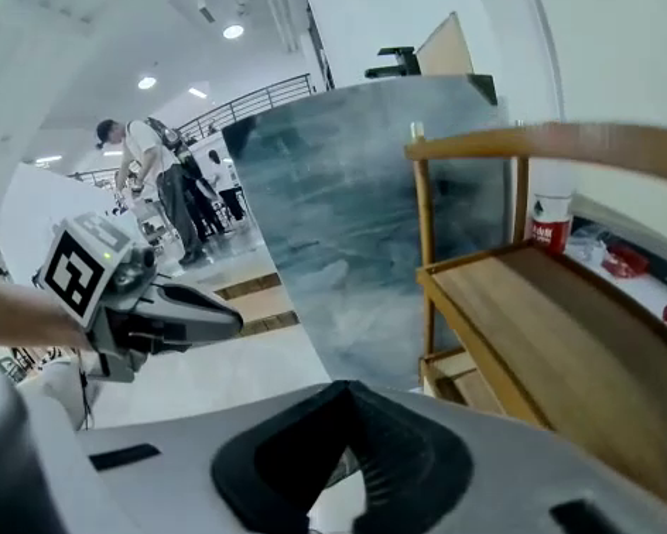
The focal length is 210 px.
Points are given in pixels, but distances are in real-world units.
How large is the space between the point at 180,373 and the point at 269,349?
61.4cm

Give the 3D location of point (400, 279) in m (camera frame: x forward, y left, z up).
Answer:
(0.444, -0.145, -0.025)

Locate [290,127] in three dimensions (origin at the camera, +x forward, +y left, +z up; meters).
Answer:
(0.319, 0.073, 0.231)

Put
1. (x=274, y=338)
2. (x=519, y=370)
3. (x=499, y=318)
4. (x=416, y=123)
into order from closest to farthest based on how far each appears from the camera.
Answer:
(x=519, y=370)
(x=499, y=318)
(x=416, y=123)
(x=274, y=338)

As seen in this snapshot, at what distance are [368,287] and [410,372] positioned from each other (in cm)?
34.5

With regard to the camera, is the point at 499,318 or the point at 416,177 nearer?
the point at 499,318

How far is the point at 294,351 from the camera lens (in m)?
0.965

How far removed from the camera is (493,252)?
14.89 inches

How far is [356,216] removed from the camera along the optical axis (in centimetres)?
38.7

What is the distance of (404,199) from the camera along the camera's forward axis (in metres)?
0.374

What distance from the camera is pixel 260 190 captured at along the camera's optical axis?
361 millimetres

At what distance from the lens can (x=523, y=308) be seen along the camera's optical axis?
255 mm

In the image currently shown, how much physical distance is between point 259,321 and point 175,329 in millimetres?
1039

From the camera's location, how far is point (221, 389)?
0.865m

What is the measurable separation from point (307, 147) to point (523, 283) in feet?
1.454

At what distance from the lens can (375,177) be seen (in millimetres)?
357

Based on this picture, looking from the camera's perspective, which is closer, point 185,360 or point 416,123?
point 416,123

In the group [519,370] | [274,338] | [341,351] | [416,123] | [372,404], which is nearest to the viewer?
[372,404]

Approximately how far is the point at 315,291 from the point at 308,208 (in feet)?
0.574

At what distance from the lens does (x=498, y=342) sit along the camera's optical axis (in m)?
0.231

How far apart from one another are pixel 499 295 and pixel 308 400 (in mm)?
355

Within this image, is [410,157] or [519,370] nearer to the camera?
[519,370]

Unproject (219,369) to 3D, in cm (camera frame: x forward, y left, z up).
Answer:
(98.9, 60.6, -53.3)
